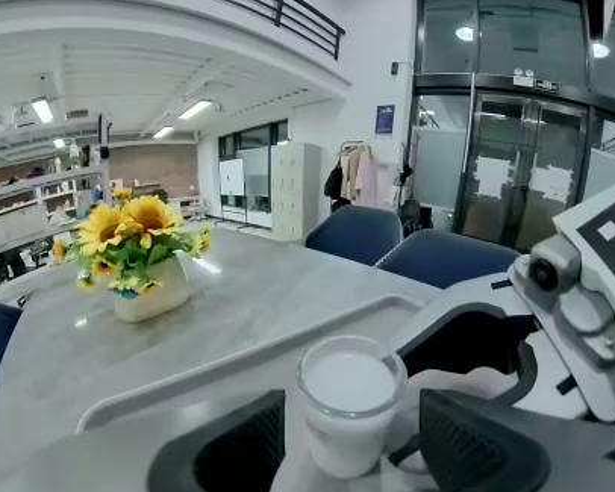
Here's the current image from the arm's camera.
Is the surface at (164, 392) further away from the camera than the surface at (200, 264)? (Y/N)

N.

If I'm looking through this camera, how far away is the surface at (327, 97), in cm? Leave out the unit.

375.0

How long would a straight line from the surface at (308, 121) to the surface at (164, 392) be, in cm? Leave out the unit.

484.9

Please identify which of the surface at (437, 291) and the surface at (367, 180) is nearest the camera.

surface at (437, 291)

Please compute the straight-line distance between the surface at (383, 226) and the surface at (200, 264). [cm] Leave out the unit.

61.8

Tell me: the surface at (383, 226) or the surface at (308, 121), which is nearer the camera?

surface at (383, 226)

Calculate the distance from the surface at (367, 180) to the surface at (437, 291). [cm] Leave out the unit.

320.5

